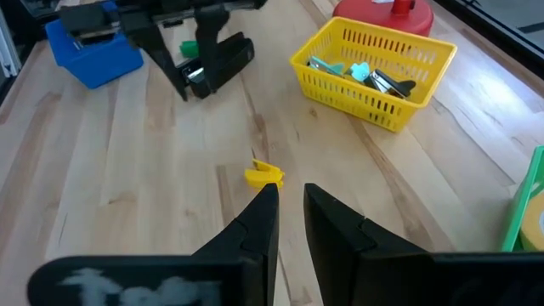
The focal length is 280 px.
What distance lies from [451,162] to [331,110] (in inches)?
5.48

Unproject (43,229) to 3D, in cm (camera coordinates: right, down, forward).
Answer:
(-23.6, 8.0, 28.5)

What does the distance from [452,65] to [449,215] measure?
0.22 metres

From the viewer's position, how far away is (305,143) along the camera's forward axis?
0.31 m

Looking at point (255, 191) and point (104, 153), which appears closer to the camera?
point (255, 191)

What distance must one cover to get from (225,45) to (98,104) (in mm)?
204

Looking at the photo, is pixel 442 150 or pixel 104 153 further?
pixel 104 153

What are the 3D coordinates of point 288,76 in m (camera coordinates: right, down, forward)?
(0.025, -0.105, 0.387)

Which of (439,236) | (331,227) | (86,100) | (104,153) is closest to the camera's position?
(331,227)

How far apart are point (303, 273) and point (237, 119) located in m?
0.20

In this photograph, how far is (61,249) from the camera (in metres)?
0.27

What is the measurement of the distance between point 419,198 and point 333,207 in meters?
0.22

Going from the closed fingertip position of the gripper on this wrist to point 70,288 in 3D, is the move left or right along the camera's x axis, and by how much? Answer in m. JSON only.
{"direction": "left", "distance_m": 0.037}

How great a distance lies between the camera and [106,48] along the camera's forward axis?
0.39 metres

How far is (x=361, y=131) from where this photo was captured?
0.32 meters

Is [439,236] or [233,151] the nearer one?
[439,236]

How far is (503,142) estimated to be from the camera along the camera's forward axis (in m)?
0.29

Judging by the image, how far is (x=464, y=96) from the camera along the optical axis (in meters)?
0.33

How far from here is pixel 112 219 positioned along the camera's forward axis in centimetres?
28.3

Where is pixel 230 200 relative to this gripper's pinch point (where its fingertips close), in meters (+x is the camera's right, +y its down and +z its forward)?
(-0.051, 0.030, 0.173)

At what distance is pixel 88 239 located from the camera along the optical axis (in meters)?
0.27

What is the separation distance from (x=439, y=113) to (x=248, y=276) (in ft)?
1.14

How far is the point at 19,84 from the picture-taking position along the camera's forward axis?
0.46m

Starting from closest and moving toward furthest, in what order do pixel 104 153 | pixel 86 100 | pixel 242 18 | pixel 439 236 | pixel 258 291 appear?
pixel 258 291, pixel 439 236, pixel 104 153, pixel 86 100, pixel 242 18

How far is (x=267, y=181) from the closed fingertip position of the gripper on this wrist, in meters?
0.17

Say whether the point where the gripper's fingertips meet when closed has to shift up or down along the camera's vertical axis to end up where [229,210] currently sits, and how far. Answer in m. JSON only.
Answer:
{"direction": "down", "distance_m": 0.039}

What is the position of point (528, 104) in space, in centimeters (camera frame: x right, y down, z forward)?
(29.4, -5.5, 31.3)
